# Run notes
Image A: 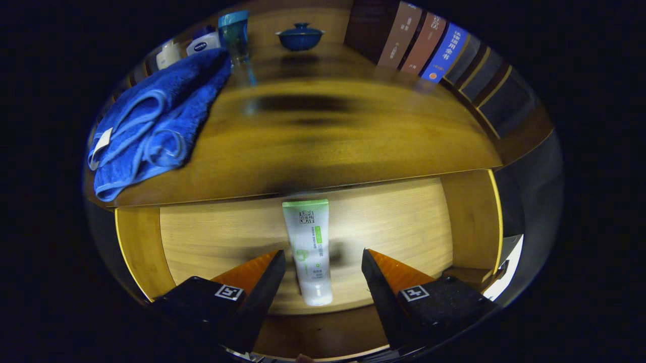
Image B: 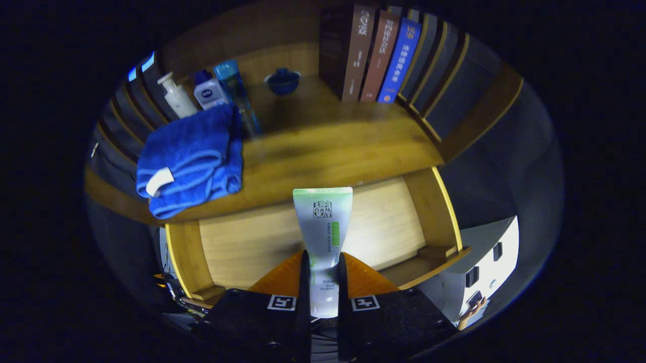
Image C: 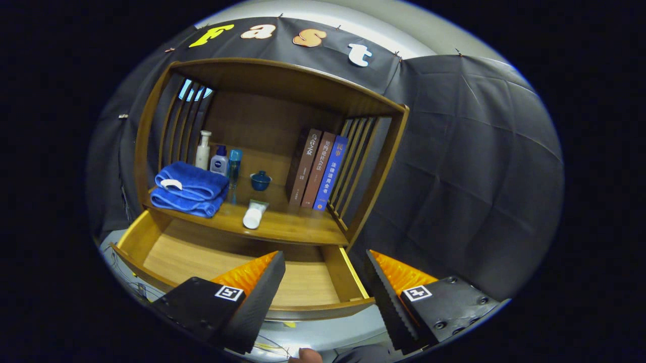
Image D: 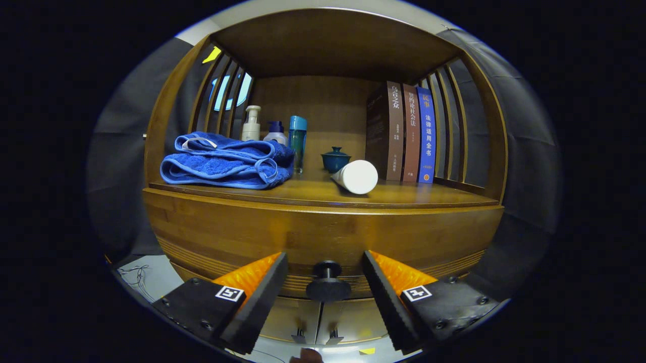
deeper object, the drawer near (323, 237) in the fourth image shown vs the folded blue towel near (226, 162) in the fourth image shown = the folded blue towel
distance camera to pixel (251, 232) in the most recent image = 13.1 cm
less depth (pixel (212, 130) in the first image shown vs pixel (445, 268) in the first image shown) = pixel (212, 130) in the first image shown
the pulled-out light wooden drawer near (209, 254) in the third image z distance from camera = 28.1 cm
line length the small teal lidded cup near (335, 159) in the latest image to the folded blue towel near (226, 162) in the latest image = 24.5 cm
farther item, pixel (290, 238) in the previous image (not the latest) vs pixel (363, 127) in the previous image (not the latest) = pixel (363, 127) in the previous image (not the latest)
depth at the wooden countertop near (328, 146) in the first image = 10.3 cm
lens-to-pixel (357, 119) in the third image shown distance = 49.1 cm
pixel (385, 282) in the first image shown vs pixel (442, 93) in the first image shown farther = pixel (442, 93) in the first image shown
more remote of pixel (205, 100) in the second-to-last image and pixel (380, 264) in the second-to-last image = pixel (205, 100) in the second-to-last image
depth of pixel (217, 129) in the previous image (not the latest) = 47.1 cm
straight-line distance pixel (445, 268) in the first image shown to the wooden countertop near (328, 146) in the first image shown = 26.3 cm
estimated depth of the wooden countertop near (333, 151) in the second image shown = 22.8 cm
